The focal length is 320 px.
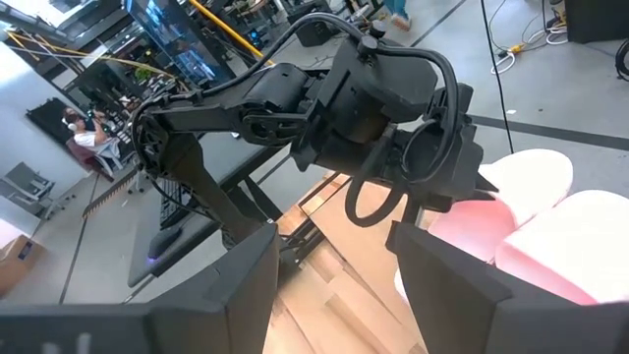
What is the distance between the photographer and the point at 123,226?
12.480 feet

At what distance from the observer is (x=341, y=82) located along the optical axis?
9.64 inches

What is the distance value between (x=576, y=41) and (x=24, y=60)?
657.8 centimetres

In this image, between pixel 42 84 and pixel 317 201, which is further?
pixel 42 84

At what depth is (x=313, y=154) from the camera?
0.292m

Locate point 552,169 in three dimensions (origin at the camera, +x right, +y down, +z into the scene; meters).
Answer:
(0.268, -0.010, 0.351)

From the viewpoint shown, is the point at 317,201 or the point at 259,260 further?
the point at 317,201

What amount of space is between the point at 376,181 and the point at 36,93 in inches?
255.49

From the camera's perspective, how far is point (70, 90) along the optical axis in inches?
180.73

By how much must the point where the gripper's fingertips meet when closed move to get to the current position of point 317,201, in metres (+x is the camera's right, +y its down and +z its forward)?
(0.005, 0.039, 0.718)

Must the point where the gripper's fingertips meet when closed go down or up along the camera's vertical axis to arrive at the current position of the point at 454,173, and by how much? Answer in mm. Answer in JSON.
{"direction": "up", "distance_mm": 23}

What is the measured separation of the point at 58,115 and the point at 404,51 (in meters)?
6.496

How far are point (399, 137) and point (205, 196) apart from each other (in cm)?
36.7

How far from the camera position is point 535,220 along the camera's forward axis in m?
0.311

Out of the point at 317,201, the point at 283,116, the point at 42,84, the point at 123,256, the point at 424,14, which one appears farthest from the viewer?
the point at 42,84

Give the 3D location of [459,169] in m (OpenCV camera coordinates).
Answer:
(0.119, -0.007, 0.256)

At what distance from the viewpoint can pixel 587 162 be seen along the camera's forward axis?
4.800 ft

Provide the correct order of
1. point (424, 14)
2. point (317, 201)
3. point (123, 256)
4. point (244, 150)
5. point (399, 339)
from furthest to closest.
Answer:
point (424, 14)
point (123, 256)
point (244, 150)
point (317, 201)
point (399, 339)

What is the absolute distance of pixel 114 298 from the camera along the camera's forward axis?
269.6 cm

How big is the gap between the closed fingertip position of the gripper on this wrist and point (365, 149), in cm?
18.3

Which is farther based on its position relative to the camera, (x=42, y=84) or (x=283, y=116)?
(x=42, y=84)

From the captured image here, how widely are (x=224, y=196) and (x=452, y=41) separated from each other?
3.078 m

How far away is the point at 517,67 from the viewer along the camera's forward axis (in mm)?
2203

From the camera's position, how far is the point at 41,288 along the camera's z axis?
12.414 feet

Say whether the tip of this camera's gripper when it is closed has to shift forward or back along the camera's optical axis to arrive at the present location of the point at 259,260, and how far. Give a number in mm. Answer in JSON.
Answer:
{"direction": "back", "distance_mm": 32}

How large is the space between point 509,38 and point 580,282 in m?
2.857

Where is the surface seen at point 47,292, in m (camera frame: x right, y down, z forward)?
(-3.010, 1.294, 3.595)
